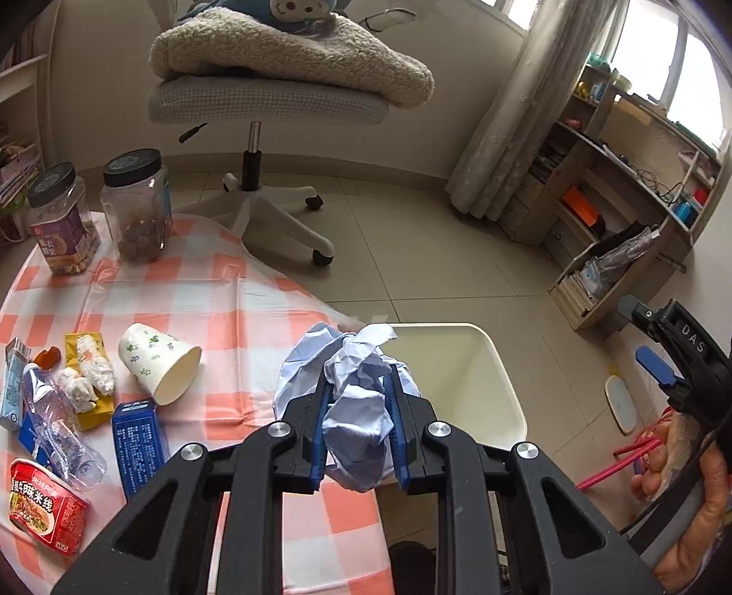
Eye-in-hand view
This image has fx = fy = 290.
From the camera's viewpoint, the closer of point [466, 115] and point [220, 303] is point [220, 303].
Point [299, 296] has a depth from the camera of 0.428 m.
From the viewpoint of this photo, point [138, 134] is 0.797 m away.
Of point [411, 135] and point [393, 499], nearest the camera position is point [393, 499].
The estimated depth of point [518, 341] from the camera is 0.911 m.
